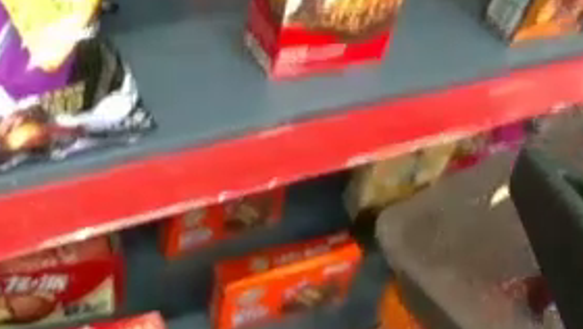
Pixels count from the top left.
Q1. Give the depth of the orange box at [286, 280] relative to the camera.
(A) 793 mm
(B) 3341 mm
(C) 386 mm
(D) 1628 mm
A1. A

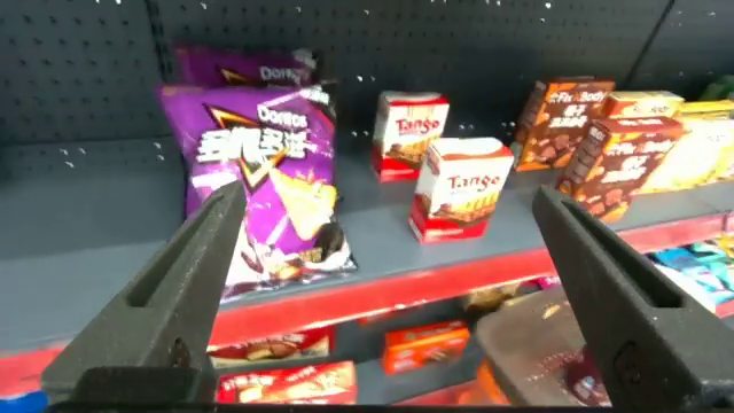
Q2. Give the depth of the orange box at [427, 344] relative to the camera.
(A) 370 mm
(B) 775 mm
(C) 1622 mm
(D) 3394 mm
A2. B

